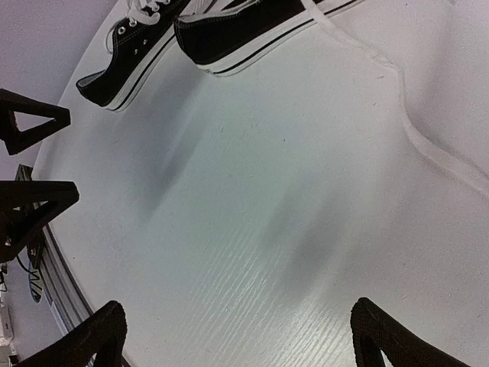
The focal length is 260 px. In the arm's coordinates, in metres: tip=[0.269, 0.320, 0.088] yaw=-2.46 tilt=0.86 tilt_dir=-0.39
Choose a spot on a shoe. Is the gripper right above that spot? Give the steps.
Shoe: pixel (225, 41)
Where the gripper would land: (305, 286)
Gap right in the picture ≈ -0.045 m
Gap up in the picture ≈ 0.202 m
Picture right, in the arm's axes = (cos(yaw), sin(yaw)) = (cos(-2.46), sin(-2.46)) = (-0.777, -0.630)
Picture up, in the arm's axes = (-sin(yaw), cos(yaw)) = (0.630, -0.777)
Move = gap right · picture right + gap up · picture up = -0.045 · (-0.777, -0.630) + 0.202 · (0.630, -0.777) = (0.162, -0.129) m
Goal = tip + move = (0.269, 0.320) + (0.162, -0.129) = (0.431, 0.191) m
Length of the move = √(0.162² + (-0.129)²) = 0.207 m
Lined up (within 0.02 m)? 0.207 ≥ 0.02, so no
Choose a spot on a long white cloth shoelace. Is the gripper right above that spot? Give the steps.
Long white cloth shoelace: pixel (466, 172)
Where the gripper would land: (305, 286)
Gap right in the picture ≈ 0.121 m
Gap up in the picture ≈ 0.065 m
Picture right, in the arm's axes = (cos(yaw), sin(yaw)) = (cos(-2.46), sin(-2.46)) = (-0.777, -0.630)
Picture up, in the arm's axes = (-sin(yaw), cos(yaw)) = (0.630, -0.777)
Move = gap right · picture right + gap up · picture up = 0.121 · (-0.777, -0.630) + 0.065 · (0.630, -0.777) = (-0.053, -0.127) m
Goal = tip + move = (0.269, 0.320) + (-0.053, -0.127) = (0.216, 0.193) m
Length of the move = √((-0.053)² + (-0.127)²) = 0.138 m
Lined up (within 0.02 m)? 0.138 ≥ 0.02, so no
